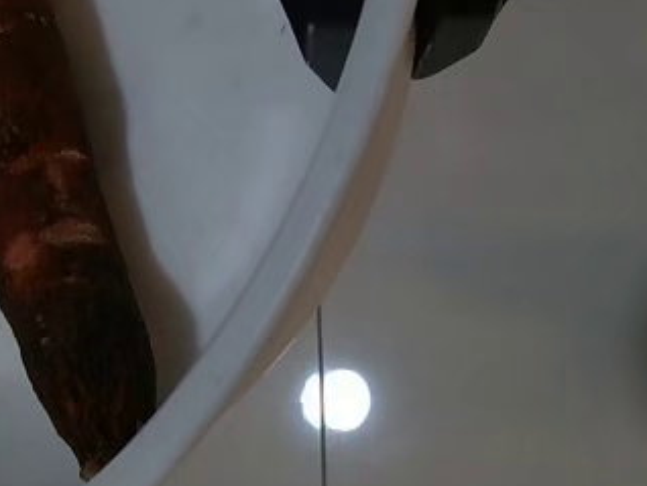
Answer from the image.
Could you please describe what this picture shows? A brown root vegetable lies in a white container with a curved rim, which sits on a pale, shiny tiled surface, with dark gripper parts at the top edge.
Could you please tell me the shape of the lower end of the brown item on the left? Tapered to a point
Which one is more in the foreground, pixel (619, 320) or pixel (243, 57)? pixel (243, 57)
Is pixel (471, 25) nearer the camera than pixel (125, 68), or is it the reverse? pixel (471, 25)
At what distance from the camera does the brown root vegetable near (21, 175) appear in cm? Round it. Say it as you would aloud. twelve centimetres
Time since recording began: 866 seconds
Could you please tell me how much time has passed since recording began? 866 seconds have passed since recording began.
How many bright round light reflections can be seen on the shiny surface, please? Just one
